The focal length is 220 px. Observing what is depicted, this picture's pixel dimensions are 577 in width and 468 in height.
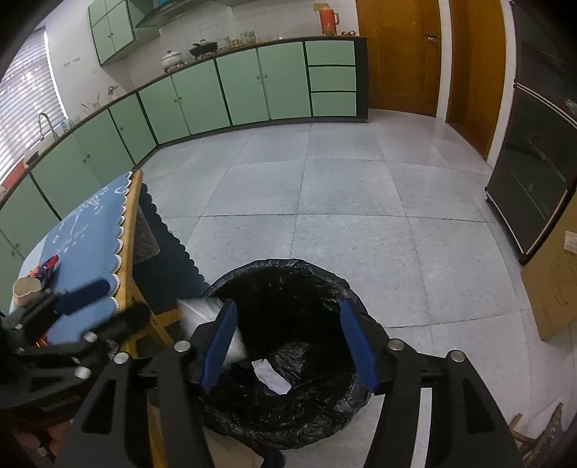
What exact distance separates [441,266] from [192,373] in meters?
0.884

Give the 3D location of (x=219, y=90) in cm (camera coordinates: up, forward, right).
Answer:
(133.1, 149.5, -59.6)

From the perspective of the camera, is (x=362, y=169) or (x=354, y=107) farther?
(x=354, y=107)

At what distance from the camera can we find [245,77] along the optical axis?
54.98 inches

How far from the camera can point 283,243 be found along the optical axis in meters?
0.872

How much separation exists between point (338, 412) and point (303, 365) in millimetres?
265

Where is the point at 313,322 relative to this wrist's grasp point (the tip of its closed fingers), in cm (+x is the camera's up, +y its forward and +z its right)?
(-14.1, 36.0, 5.5)

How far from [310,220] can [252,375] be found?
0.652 meters

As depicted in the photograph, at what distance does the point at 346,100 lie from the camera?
1.467m

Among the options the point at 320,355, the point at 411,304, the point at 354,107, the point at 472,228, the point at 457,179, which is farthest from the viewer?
the point at 354,107

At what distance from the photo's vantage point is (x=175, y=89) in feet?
4.781

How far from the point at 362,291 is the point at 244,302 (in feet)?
1.364

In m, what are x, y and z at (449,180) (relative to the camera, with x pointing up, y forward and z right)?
(0.384, 1.015, 0.945)

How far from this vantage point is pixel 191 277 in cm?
69.2

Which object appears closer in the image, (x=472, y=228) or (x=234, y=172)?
(x=472, y=228)

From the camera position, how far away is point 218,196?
114.7 centimetres

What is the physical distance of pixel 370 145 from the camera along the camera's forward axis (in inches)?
52.04

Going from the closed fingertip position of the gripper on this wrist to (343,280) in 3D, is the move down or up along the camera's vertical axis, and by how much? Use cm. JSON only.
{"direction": "down", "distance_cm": 2.8}

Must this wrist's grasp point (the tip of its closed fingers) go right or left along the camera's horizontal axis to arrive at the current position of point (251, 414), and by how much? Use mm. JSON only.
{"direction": "left", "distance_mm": 66}

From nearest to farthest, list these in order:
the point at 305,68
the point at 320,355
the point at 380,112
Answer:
the point at 320,355 → the point at 305,68 → the point at 380,112

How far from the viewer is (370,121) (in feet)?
5.317

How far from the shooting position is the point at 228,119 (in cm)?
172.9

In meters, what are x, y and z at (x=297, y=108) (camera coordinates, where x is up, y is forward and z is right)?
(1.145, 1.590, 0.072)

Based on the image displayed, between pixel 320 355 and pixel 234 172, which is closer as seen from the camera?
pixel 320 355

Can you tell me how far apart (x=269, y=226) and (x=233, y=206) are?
255 mm

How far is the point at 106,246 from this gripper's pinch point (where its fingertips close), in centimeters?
29.4

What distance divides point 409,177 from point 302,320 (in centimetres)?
100.8
